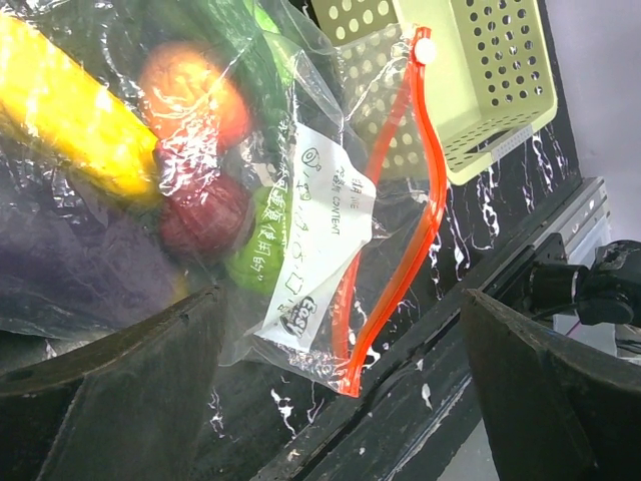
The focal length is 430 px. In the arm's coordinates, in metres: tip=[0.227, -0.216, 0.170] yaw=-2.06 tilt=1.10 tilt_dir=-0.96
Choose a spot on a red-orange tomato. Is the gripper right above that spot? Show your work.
Red-orange tomato: pixel (192, 107)
Where the gripper would land: (174, 281)
Offset right in the picture ~ -0.016 m (as if seen from straight overhead; perspective puts the point's pixel right of the landing spot)
Offset up in the picture ~ 0.089 m
Picture right, in the arm's axes = (cos(yaw), sin(yaw)) = (cos(-2.06), sin(-2.06)) = (-0.470, -0.883)
Picture up, in the arm's axes = (-sin(yaw), cos(yaw)) = (0.883, -0.470)
Move = offset right * picture right + offset up * picture up = -0.016 * (-0.470, -0.883) + 0.089 * (0.883, -0.470) = (0.086, -0.028) m
New position = tip + move = (0.227, -0.216) + (0.086, -0.028) = (0.313, -0.244) m
Length of the move = sqrt(0.086**2 + (-0.028)**2) = 0.090 m
Lined up (within 0.02 m)? 0.090 >= 0.02, so no
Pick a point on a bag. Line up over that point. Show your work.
Bag: pixel (183, 150)
Where the gripper would land: (174, 281)
Offset right in the picture ~ -0.020 m (as if seen from straight overhead; perspective puts the point's pixel right of the landing spot)
Offset up in the picture ~ 0.066 m
Picture right, in the arm's axes = (cos(yaw), sin(yaw)) = (cos(-2.06), sin(-2.06)) = (-0.470, -0.883)
Picture up, in the arm's axes = (-sin(yaw), cos(yaw)) = (0.883, -0.470)
Move = offset right * picture right + offset up * picture up = -0.020 * (-0.470, -0.883) + 0.066 * (0.883, -0.470) = (0.068, -0.013) m
New position = tip + move = (0.227, -0.216) + (0.068, -0.013) = (0.295, -0.229) m
Length of the move = sqrt(0.068**2 + (-0.013)**2) = 0.069 m
Lined up before the move (within 0.02 m)? 0.069 >= 0.02, so no
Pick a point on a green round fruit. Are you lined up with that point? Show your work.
Green round fruit: pixel (254, 265)
Where the gripper would land: (174, 281)
Offset right in the picture ~ 0.012 m
Offset up in the picture ~ 0.011 m
Picture right, in the arm's axes = (cos(yaw), sin(yaw)) = (cos(-2.06), sin(-2.06)) = (-0.470, -0.883)
Picture up, in the arm's axes = (-sin(yaw), cos(yaw)) = (0.883, -0.470)
Move = offset right * picture right + offset up * picture up = 0.012 * (-0.470, -0.883) + 0.011 * (0.883, -0.470) = (0.004, -0.016) m
New position = tip + move = (0.227, -0.216) + (0.004, -0.016) = (0.231, -0.232) m
Length of the move = sqrt(0.004**2 + (-0.016)**2) = 0.016 m
Lined up (within 0.02 m)? 0.016 < 0.02, so yes
